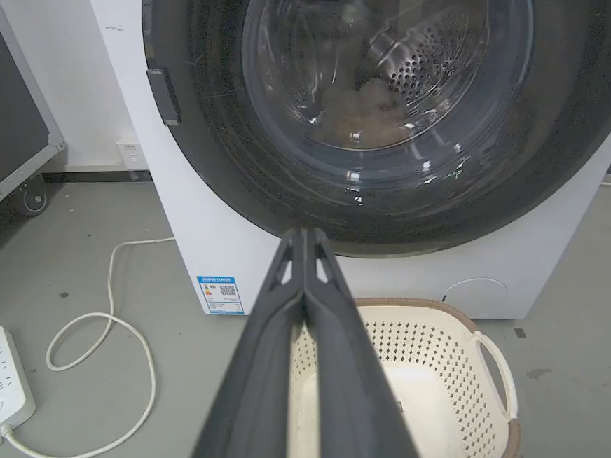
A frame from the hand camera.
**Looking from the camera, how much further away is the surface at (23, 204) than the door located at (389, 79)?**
24.4 in.

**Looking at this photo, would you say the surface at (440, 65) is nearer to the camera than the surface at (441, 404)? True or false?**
True.

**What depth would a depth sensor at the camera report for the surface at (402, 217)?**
17.2 in.

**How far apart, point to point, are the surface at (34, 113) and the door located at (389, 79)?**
42.4 in.

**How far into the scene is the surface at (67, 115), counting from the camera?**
40.7 in.

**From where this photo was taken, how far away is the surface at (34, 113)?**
38.5 in.

